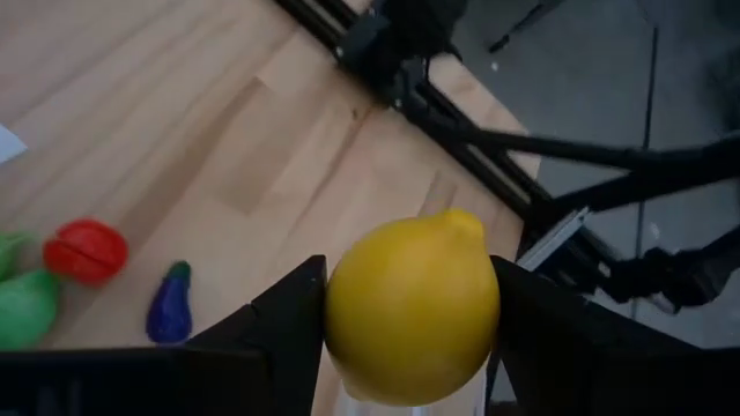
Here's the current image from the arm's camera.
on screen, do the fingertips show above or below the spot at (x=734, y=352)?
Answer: In the image, the fingertips are above the spot at (x=734, y=352).
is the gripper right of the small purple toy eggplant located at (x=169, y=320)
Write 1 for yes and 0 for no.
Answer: 1
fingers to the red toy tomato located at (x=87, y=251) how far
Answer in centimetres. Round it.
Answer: 29 centimetres from the fingertips.
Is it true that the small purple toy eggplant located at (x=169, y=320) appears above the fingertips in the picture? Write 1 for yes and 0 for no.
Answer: 0.
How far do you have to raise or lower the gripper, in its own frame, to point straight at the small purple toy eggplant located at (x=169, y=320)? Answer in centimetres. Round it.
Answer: Go 14 centimetres down.
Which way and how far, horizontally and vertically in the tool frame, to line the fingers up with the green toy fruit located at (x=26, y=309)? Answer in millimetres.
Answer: It's 257 millimetres to the left and 100 millimetres down.
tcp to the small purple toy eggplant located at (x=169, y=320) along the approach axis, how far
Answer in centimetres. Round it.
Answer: Still 17 centimetres.
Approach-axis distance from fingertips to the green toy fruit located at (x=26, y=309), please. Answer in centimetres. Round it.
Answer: Still 13 centimetres.
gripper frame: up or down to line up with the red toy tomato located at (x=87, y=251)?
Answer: In the gripper's frame, pointing straight at the red toy tomato located at (x=87, y=251) requires the gripper to move down.
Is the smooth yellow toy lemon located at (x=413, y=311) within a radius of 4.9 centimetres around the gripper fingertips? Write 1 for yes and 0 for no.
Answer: 1
